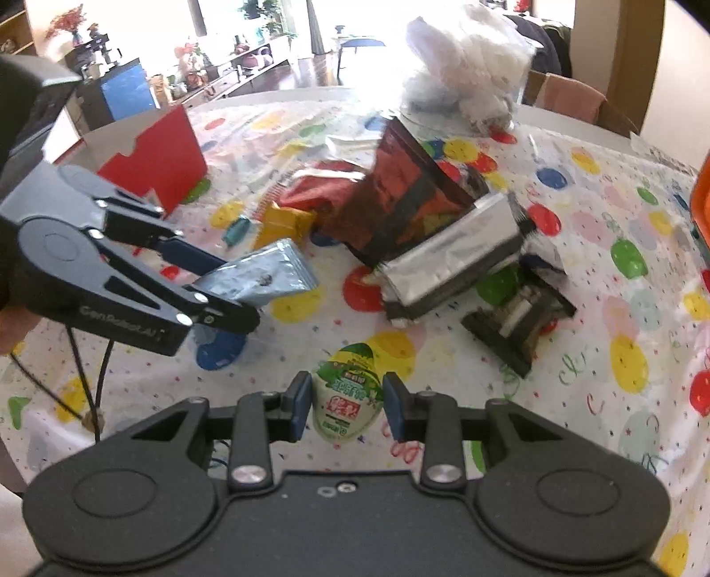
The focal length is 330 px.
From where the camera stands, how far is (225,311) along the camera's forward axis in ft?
0.558

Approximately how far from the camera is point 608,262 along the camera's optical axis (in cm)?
24.1

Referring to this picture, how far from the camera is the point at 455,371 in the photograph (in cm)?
20.3

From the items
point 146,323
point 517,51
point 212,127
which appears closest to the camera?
point 146,323

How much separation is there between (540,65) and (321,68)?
2.976 metres

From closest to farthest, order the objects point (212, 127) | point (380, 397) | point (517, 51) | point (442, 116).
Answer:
point (380, 397)
point (517, 51)
point (442, 116)
point (212, 127)

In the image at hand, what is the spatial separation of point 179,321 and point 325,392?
6.9cm

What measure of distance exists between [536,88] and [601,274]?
0.636m

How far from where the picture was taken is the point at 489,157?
0.355 metres

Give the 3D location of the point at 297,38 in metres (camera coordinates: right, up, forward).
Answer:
(-0.684, 3.623, 3.427)

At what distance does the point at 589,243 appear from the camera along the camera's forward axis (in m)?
0.258

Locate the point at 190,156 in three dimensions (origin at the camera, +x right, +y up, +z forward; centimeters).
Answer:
(-20.0, 18.5, 35.6)

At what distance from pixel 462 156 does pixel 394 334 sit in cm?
26.4

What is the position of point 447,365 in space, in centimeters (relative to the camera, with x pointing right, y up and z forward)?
(6.5, -4.0, 20.7)

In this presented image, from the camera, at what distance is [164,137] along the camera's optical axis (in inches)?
12.05

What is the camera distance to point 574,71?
3.961 ft

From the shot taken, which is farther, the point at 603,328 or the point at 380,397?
the point at 603,328

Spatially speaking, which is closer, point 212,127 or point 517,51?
point 517,51

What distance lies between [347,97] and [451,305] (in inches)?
18.58

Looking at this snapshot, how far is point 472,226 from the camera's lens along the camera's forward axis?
0.643 ft

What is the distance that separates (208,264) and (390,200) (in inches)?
5.04

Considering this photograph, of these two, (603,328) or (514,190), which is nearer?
(603,328)

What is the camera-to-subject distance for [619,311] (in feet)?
0.688
